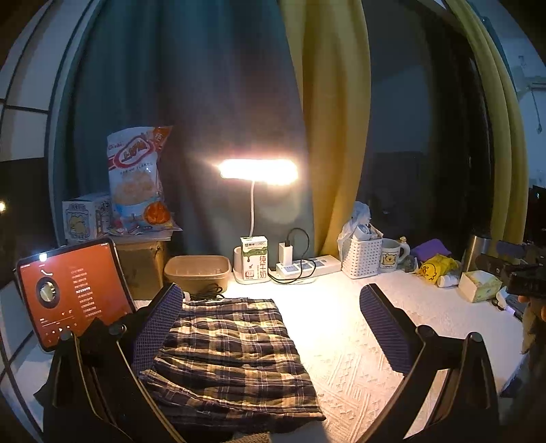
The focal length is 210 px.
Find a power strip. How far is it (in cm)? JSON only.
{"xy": [307, 268], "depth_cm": 56.4}
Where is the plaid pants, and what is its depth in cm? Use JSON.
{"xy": [232, 354], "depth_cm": 24.2}
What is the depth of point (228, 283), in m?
0.529
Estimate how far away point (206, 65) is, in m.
0.391
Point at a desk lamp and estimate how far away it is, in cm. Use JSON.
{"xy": [258, 172], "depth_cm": 42.6}
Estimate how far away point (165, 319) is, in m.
0.080
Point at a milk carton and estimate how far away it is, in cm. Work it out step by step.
Location: (254, 259)
Opposite edges: (242, 258), (267, 257)
Apparent size = √((267 − 242)² + (258 − 257)²) = 25 px
Real size ≈ 6.3 cm
Depth = focal length × real size / apparent size = 210 × 6.3 / 25 = 52.9 cm
